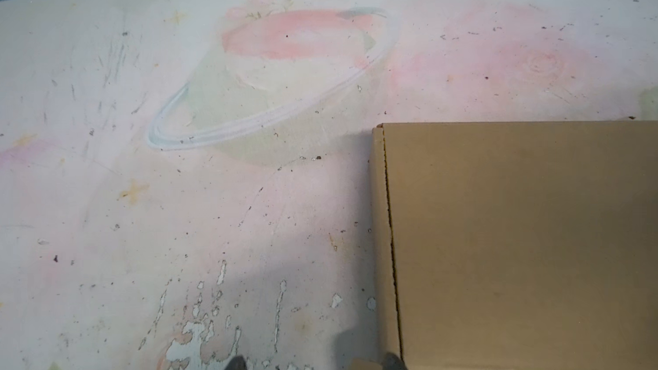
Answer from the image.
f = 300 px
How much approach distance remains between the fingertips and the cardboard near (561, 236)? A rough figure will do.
8 cm along the approach axis.

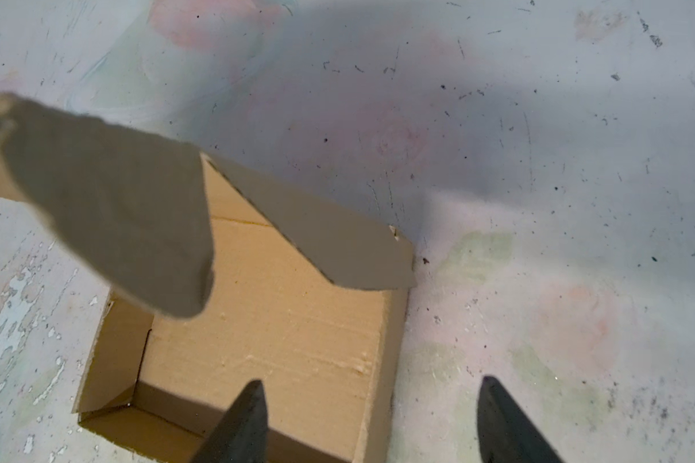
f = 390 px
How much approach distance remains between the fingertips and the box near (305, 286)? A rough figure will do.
15 cm along the approach axis.

